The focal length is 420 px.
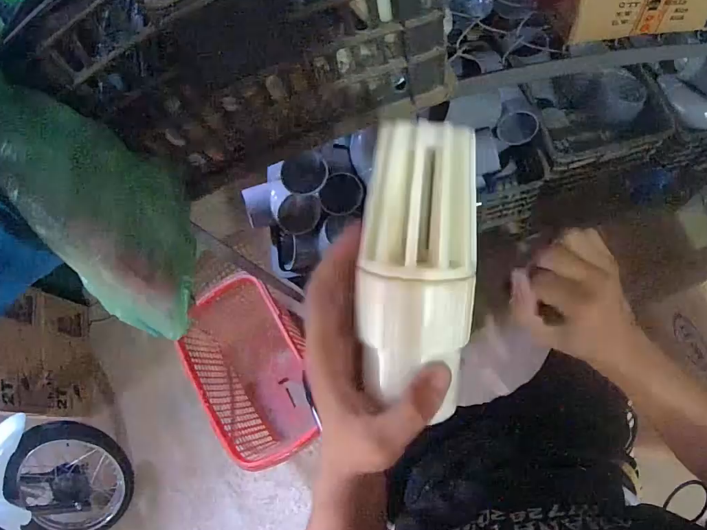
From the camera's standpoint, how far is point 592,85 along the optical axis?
96.6cm

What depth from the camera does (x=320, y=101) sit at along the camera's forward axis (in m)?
0.379

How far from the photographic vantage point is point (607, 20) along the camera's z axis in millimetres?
365

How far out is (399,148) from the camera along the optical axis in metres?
0.200

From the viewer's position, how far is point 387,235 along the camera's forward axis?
20.6 cm

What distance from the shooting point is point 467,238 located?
207 millimetres

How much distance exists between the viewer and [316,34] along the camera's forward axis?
30.1 centimetres

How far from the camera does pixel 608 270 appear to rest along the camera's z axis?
0.880ft

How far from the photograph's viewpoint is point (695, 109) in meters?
0.756
